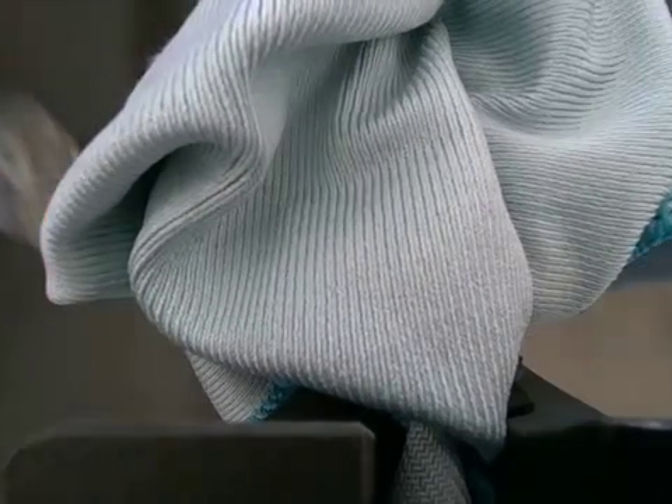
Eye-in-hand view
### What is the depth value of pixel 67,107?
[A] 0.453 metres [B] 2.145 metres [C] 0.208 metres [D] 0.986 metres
A

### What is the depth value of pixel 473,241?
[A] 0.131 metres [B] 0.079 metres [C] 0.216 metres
B

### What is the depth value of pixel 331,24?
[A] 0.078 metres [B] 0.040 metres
A

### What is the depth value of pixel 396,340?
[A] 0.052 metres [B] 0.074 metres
B

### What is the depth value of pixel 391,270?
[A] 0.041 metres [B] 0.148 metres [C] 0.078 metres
C

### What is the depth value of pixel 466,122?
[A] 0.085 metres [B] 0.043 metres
A

